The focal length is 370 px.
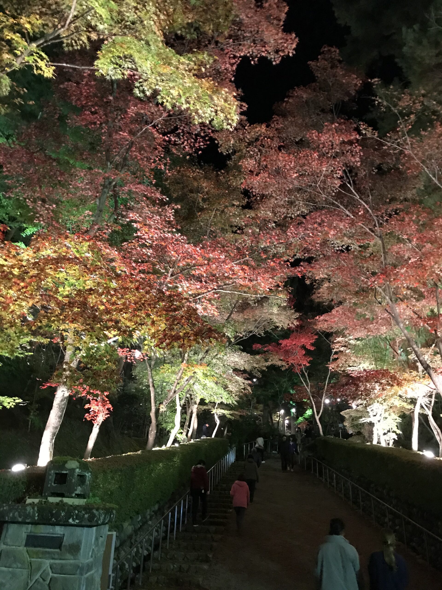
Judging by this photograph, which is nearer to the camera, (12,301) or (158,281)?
(12,301)

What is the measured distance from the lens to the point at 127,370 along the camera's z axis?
23.8m

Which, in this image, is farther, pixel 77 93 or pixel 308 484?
pixel 308 484

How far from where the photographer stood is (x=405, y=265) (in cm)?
995

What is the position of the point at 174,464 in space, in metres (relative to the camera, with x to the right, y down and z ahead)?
(-1.26, 4.56, 9.97)

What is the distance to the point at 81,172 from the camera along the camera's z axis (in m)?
11.3

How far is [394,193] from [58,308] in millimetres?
11781

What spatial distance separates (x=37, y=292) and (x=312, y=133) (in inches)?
366

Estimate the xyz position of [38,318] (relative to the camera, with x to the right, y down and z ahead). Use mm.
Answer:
(-3239, 419, 6570)

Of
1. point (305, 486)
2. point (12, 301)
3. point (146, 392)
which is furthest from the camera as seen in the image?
point (146, 392)

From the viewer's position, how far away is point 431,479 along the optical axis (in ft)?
24.3

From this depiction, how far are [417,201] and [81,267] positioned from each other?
462 inches

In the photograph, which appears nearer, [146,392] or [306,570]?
[306,570]

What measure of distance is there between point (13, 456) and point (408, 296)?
14.7 m

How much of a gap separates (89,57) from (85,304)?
9.86m

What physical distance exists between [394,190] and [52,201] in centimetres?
1223

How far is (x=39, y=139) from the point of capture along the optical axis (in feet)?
44.4

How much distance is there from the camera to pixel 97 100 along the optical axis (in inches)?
440

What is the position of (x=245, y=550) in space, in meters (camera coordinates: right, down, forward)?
(0.53, 5.41, 7.85)

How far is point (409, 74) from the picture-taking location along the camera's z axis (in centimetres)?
1275

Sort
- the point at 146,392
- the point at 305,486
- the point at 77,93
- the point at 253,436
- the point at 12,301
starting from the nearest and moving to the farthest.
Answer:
the point at 12,301 → the point at 77,93 → the point at 305,486 → the point at 146,392 → the point at 253,436

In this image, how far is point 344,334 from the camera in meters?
18.9

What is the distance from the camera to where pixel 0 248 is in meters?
6.39
